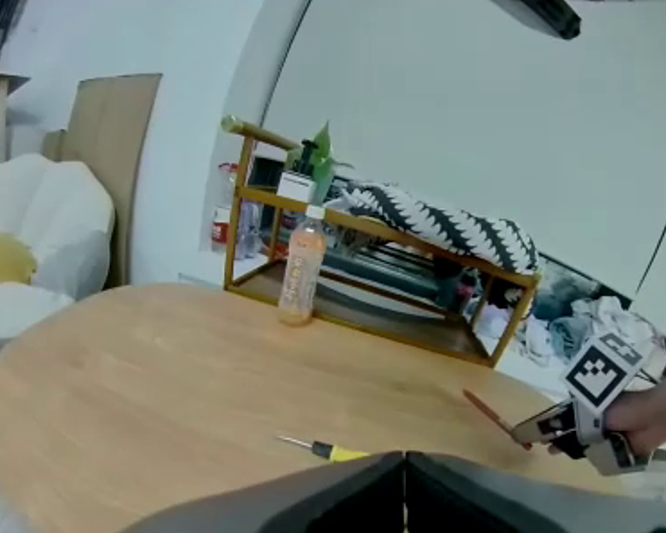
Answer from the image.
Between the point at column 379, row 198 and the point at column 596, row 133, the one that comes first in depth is the point at column 379, row 198.
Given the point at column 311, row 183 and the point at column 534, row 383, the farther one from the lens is the point at column 534, row 383.
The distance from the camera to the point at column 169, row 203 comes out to one hundred one centimetres.
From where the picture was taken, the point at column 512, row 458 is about twenty-seven centimetres away.
